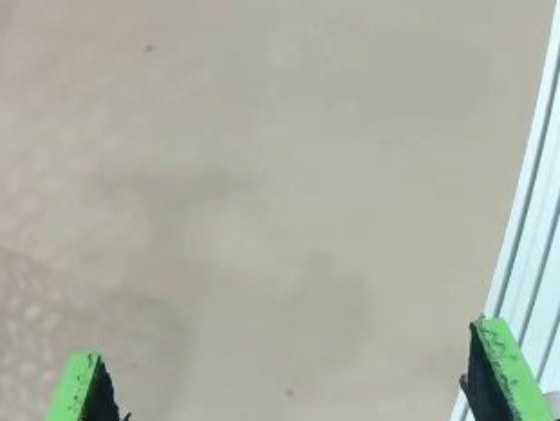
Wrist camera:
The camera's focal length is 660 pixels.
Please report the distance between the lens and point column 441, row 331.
Approx. 35.2 cm.

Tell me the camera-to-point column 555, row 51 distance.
Approx. 47.5 cm.

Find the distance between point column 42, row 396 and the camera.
Approx. 34.2 cm.

